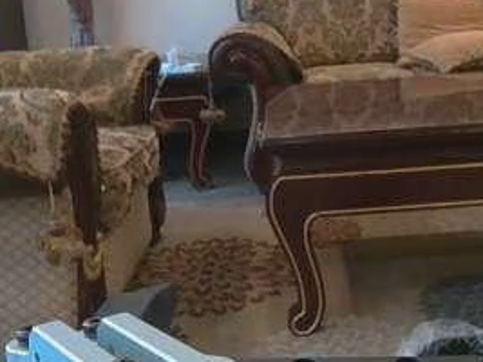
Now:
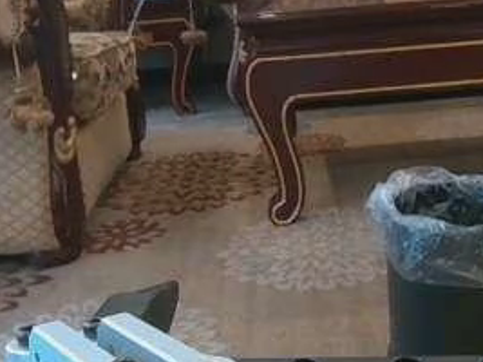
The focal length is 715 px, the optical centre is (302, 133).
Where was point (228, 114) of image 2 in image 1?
[245, 191]
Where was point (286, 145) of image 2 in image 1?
[307, 258]
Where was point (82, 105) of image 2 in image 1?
[109, 216]
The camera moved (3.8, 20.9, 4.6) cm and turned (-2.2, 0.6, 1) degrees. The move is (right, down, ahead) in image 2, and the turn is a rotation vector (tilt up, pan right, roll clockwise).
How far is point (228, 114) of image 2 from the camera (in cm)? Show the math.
Same point in image 1: (245, 191)
Lens distortion: small
Corrected for the turn = (245, 191) rotated by (2.2, -0.6, -1) degrees = (238, 165)
Shift in y = 165 - 114 = 51 px
Pixels from centre = 165 - 133 = 32 px
Depth = (focal length * move down - pixels from centre * move ahead) / shift = (715 * 20.9 - 32 * 4.6) / 51 = (14943.5 - 147.2) / 51 = 14796.3 / 51 = 290.1 cm
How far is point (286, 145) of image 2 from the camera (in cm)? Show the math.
Same point in image 1: (307, 258)
Lens distortion: small
Corrected for the turn = (307, 258) rotated by (2.2, -0.6, -1) degrees = (301, 230)
Shift in y = 230 - 145 = 85 px
Pixels from centre = 230 - 133 = 97 px
Depth = (focal length * move down - pixels from centre * move ahead) / shift = (715 * 20.9 - 97 * 4.6) / 85 = (14943.5 - 446.2) / 85 = 14497.3 / 85 = 170.6 cm
